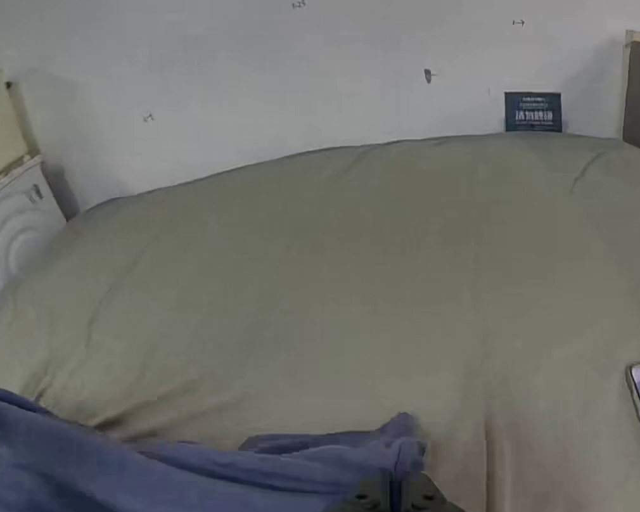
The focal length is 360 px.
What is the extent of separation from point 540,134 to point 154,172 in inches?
52.92

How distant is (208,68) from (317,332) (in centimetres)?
105.9

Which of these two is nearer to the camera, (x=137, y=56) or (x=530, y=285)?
(x=530, y=285)

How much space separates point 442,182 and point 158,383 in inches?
22.89

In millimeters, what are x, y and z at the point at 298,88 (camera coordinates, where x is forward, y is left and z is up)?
(1063, 84, 519)

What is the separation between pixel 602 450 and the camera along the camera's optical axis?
0.19 metres

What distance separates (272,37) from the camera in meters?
0.99

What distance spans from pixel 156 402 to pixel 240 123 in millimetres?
1000

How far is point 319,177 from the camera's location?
848 millimetres

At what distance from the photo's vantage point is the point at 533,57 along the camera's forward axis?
826 millimetres

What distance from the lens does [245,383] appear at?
356mm

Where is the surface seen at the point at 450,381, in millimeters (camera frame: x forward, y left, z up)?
(290, -115, -111)

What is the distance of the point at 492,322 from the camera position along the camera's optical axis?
1.092 feet

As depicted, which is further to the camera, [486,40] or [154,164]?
[154,164]

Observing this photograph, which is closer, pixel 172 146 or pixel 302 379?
pixel 302 379

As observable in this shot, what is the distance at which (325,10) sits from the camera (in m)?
0.92

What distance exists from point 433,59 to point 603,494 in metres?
1.07

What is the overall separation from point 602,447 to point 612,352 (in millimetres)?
105

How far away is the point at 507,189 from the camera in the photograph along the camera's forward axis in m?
0.58

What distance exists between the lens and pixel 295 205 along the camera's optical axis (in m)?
0.72

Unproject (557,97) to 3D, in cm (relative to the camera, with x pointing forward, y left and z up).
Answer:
(86.0, -66.5, 51.0)

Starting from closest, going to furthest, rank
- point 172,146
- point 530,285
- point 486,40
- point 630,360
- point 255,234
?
1. point 630,360
2. point 530,285
3. point 255,234
4. point 486,40
5. point 172,146

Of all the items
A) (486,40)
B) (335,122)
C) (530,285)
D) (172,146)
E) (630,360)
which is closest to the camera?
(630,360)
